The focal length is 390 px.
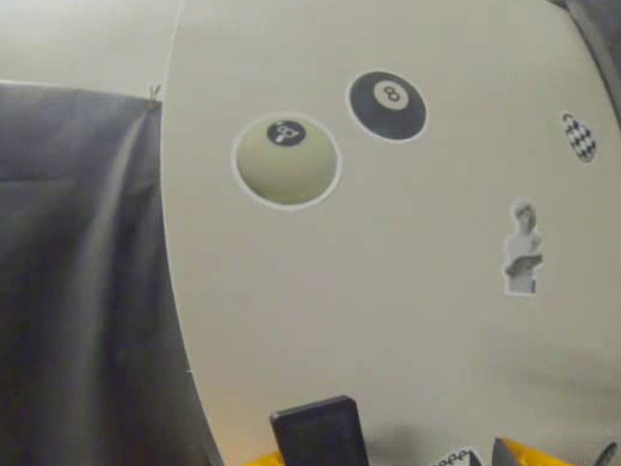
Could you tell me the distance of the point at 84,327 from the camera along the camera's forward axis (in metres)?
0.597

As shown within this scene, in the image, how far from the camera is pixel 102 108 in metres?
0.729

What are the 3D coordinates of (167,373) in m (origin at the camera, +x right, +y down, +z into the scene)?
(-0.285, 0.285, 0.668)

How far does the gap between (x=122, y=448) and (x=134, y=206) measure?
524mm

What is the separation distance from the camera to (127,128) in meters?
0.779

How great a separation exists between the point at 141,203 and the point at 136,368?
1.216 feet

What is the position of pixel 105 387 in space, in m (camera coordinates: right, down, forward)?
(-0.380, 0.280, 0.573)

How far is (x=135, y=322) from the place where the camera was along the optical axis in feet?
2.225

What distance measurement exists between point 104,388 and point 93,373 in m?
0.036

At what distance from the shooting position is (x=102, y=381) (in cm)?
57.4

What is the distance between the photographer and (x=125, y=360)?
62.6 centimetres

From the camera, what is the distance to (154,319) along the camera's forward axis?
69.7cm

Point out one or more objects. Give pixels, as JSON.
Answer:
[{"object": "pale ball", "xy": [287, 161]}, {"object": "cabinet door", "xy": [405, 330]}]

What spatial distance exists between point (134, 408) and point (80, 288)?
0.850 ft

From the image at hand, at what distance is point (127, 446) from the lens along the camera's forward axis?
1.779ft
